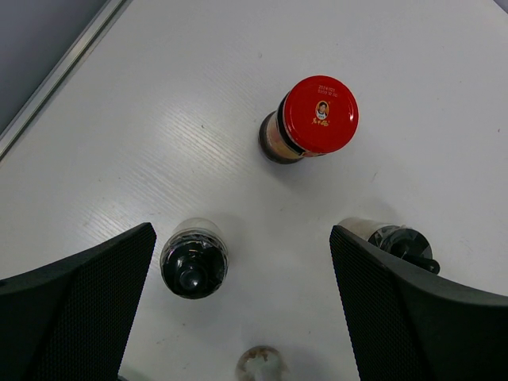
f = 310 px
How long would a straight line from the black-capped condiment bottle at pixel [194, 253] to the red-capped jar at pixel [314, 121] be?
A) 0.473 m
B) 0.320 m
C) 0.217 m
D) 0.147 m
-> D) 0.147 m
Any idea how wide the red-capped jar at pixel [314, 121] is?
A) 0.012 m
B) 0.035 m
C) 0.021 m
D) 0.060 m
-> D) 0.060 m
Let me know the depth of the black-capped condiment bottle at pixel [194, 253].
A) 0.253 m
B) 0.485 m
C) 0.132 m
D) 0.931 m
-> A) 0.253 m
